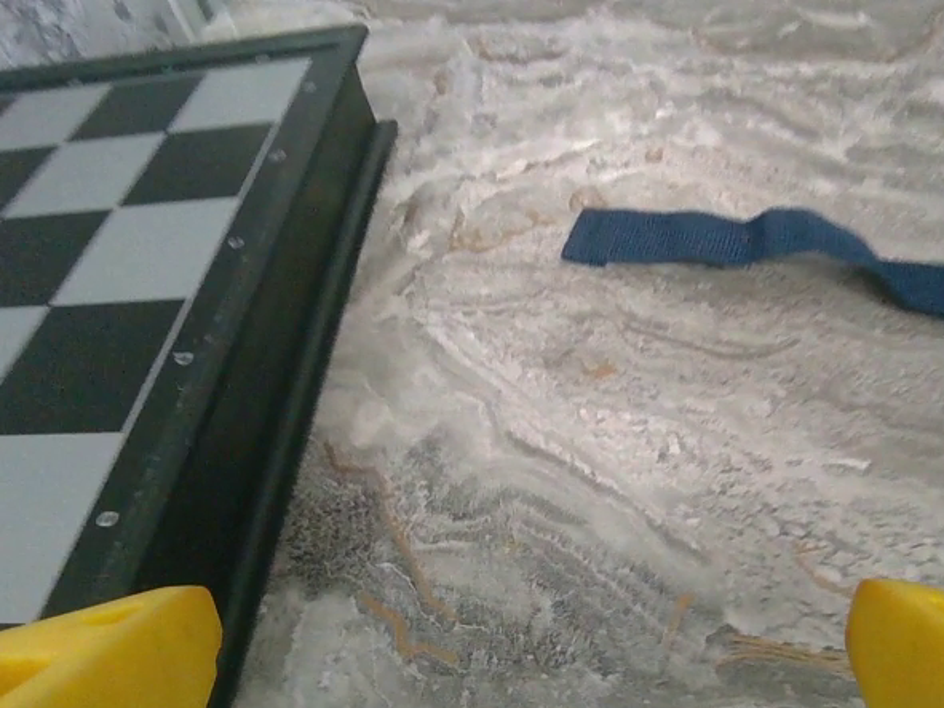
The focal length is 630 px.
The side offset from the fingertips to the black-and-white checkered board at pixel 128,240 works out to 10.8 centimeters to the left.
Looking down the gripper's axis, the fingertips are behind the black-and-white checkered board at pixel 128,240 by 10.1 centimeters.
Pointing the TCP at the black-and-white checkered board at pixel 128,240 means moving it in the image up.
